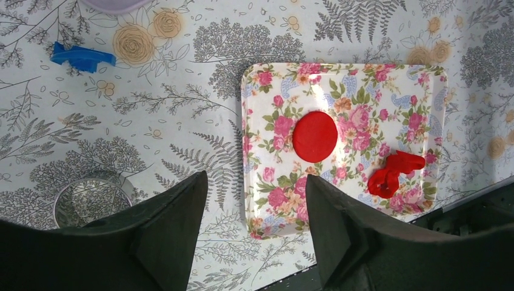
With fingers that open to 100 mm, is the round red dumpling wrapper narrow enough for the gripper to close around it?
(a) No (b) Yes
Answer: b
Imagine sliding the round red dumpling wrapper at (314, 133) to where the floral board at (380, 99) is: how far left/right, up/down and forward/back does it go, by the camera's axes?
(a) 95 mm right, 47 mm down and 24 mm forward (b) 95 mm right, 47 mm up and 24 mm forward (c) 95 mm left, 47 mm down and 24 mm forward (d) 95 mm left, 47 mm up and 24 mm forward
Answer: b
